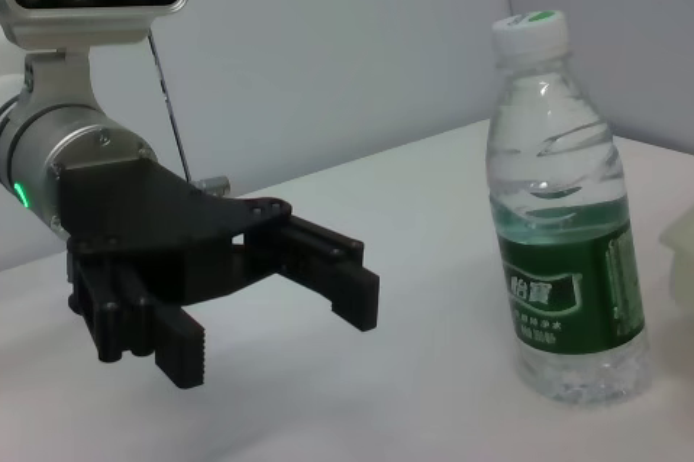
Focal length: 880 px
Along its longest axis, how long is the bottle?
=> about 0.177 m
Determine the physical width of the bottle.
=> about 0.056 m
